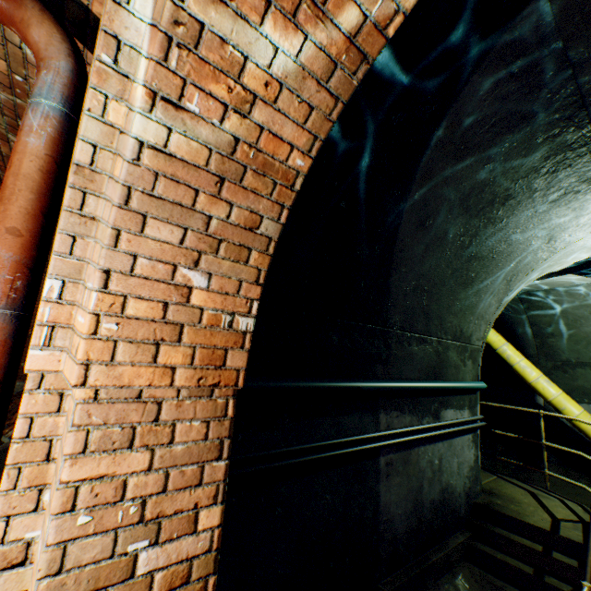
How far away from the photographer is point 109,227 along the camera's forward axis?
1.08 meters

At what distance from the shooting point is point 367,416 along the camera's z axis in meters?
3.07

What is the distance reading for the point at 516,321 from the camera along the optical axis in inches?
314

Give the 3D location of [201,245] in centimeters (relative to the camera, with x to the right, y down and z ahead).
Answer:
(-41, -22, 128)

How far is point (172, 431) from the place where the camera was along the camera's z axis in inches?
50.1

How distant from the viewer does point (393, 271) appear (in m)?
3.08

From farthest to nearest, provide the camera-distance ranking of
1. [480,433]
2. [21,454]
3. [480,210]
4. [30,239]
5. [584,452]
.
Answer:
1. [480,433]
2. [584,452]
3. [480,210]
4. [30,239]
5. [21,454]

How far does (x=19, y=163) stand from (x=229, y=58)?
1088 millimetres

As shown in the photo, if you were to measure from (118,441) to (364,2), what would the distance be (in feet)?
5.99

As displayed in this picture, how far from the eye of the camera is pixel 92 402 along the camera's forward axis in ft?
3.65

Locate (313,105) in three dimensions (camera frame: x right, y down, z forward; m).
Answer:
(0.07, -0.78, 1.21)

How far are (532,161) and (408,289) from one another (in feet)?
5.22

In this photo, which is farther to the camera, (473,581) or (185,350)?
(473,581)

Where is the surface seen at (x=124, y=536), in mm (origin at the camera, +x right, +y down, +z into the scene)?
(-652, 916, 1125)

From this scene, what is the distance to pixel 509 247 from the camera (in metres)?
3.81

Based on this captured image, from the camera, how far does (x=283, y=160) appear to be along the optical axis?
1300mm

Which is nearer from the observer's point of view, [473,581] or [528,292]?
[473,581]

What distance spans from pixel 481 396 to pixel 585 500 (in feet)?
22.4

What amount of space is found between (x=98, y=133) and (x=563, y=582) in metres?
5.69

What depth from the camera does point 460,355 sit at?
441cm

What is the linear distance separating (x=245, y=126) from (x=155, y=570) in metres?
1.79

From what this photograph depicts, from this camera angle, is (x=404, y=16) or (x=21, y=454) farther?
(x=21, y=454)

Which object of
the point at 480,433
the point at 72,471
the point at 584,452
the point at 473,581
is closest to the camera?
the point at 72,471
